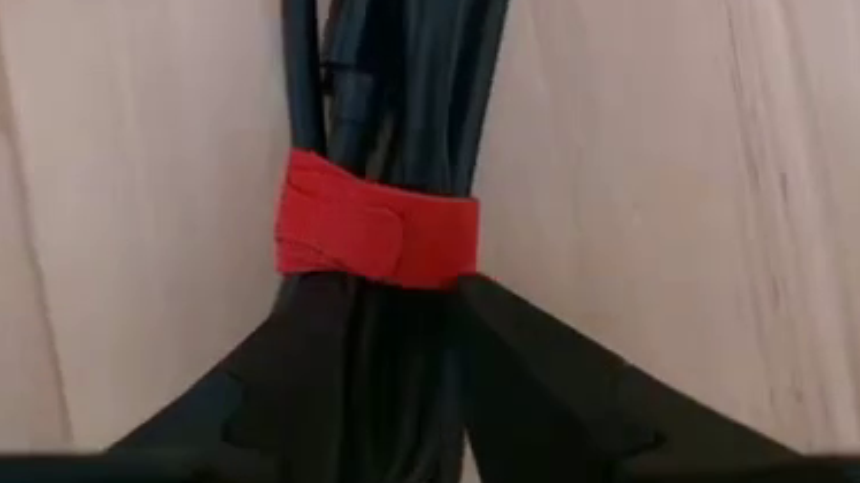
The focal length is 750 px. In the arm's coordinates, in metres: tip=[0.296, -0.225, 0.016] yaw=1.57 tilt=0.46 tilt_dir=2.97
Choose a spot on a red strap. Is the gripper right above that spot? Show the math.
Red strap: pixel (375, 231)
Where the gripper would land: (403, 311)
Offset right in the image ~ -0.005 m
Offset up in the image ~ 0.011 m
Image right, in the arm's axes = (cos(yaw), sin(yaw)) = (cos(1.57), sin(1.57)) = (0.001, 1.000)
Image up, in the arm's axes = (-sin(yaw), cos(yaw)) = (-1.000, 0.001)
Move = offset right * image right + offset up * image up = -0.005 * (0.001, 1.000) + 0.011 * (-1.000, 0.001) = (-0.011, -0.005) m
New position = tip + move = (0.296, -0.225) + (-0.011, -0.005) = (0.285, -0.230) m
Length of the move = sqrt((-0.011)**2 + (-0.005)**2) = 0.012 m
Lined up (within 0.02 m)? 0.012 < 0.02, so yes
